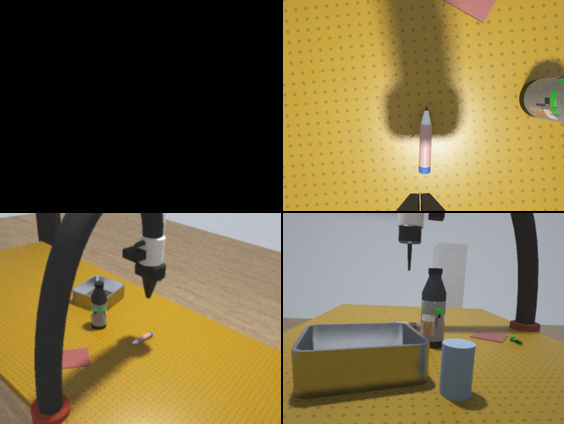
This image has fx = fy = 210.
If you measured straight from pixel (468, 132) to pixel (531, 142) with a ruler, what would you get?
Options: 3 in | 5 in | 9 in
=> 3 in
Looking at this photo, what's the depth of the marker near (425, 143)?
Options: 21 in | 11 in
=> 11 in
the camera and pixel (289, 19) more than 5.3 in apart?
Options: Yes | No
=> Yes
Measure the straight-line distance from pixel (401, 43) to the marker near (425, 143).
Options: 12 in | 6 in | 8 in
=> 6 in
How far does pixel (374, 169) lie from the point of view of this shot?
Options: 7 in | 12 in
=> 12 in
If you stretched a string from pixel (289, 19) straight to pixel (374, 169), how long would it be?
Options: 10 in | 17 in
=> 10 in
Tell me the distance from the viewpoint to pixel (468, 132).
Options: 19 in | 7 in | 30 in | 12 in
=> 12 in
